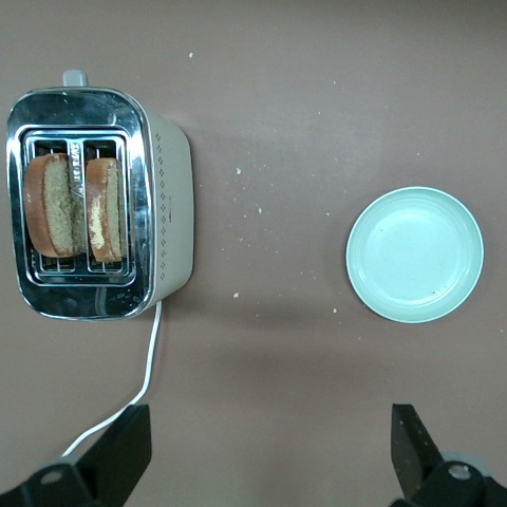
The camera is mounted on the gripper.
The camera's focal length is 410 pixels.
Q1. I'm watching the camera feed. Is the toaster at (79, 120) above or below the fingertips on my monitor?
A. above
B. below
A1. A

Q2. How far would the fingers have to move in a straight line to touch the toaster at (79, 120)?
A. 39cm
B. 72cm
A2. A

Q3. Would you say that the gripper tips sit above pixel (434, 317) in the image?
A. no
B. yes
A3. A

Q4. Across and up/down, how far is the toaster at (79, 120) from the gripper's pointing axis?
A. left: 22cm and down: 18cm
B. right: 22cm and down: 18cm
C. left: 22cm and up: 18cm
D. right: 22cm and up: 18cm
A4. C

